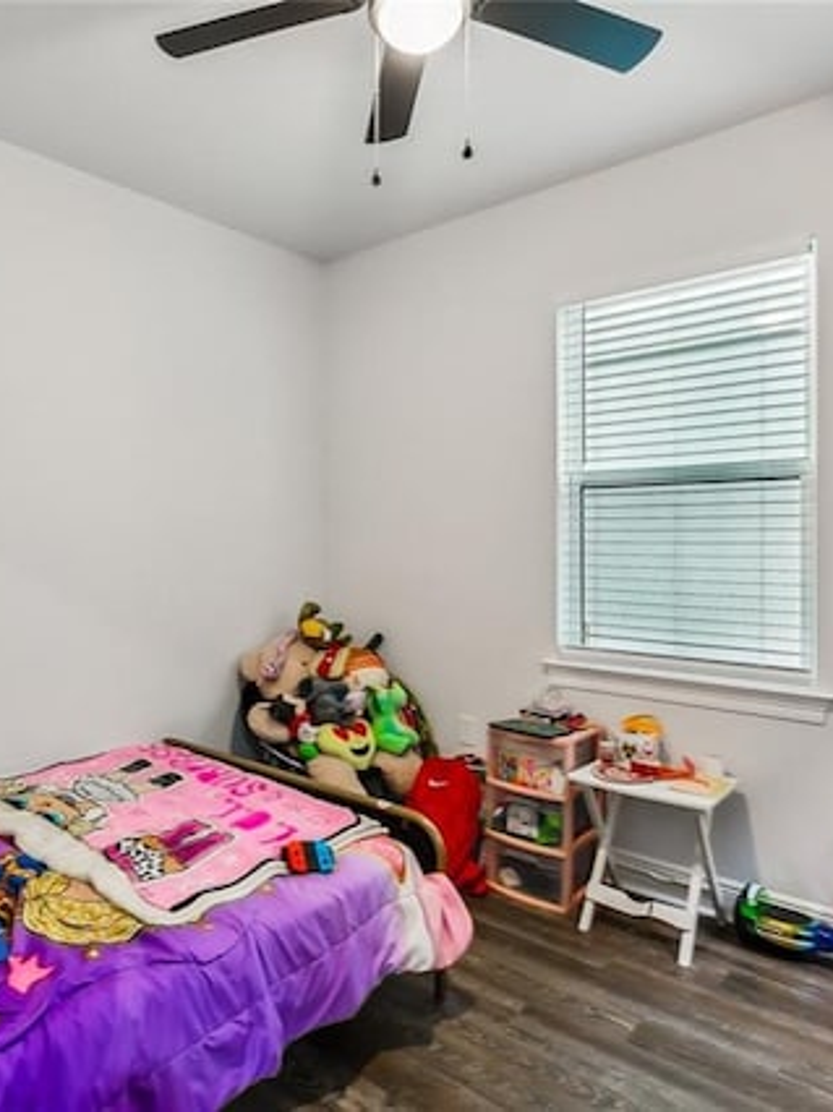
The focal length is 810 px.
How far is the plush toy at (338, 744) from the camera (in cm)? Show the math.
Endpoints: (299, 744), (376, 744)
Real size ≈ 32.0 cm
Size in pixels = 376 - 299 = 77 px
Depth = focal length * real size / size in pixels = 810 * 32.0 / 77 = 336.6 cm
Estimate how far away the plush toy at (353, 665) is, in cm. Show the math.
Endpoints: (313, 679), (392, 679)
Real size ≈ 35.6 cm
Size in pixels = 392 - 313 = 79 px
Depth = focal length * real size / size in pixels = 810 * 35.6 / 79 = 365.0 cm
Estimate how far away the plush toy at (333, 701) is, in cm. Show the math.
Endpoints: (295, 698), (364, 698)
Real size ≈ 29.6 cm
Size in pixels = 364 - 295 = 69 px
Depth = focal length * real size / size in pixels = 810 * 29.6 / 69 = 347.5 cm
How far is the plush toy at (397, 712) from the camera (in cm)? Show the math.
Endpoints: (383, 685), (404, 755)
Real size ≈ 31.7 cm
Size in pixels = sqrt((404 - 383)^2 + (755 - 685)^2) = 73 px
Depth = focal length * real size / size in pixels = 810 * 31.7 / 73 = 351.7 cm
